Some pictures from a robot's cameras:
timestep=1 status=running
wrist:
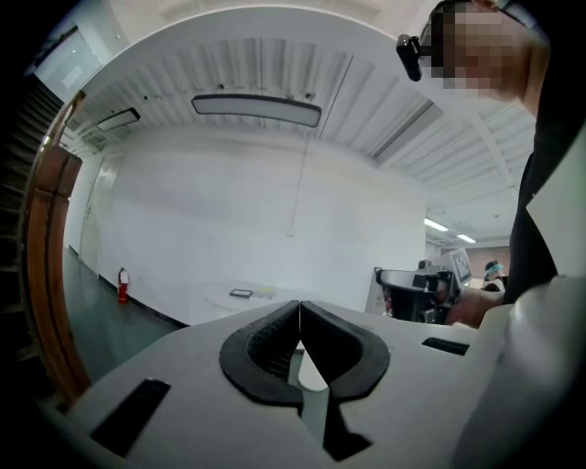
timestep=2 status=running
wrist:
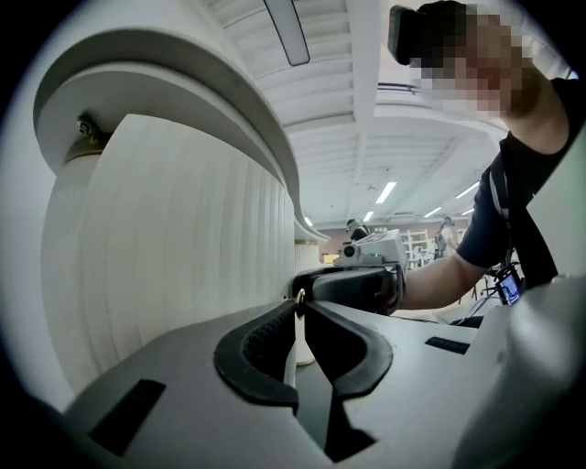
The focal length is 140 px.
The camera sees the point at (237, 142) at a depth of 0.11 m.
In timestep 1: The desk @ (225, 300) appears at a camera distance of 0.81 m.
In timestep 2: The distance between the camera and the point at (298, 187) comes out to 0.23 m.
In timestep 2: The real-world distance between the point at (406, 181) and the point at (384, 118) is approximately 2.31 m.
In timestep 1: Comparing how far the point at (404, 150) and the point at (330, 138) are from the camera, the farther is the point at (330, 138).
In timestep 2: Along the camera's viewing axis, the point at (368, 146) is 2.16 m out.
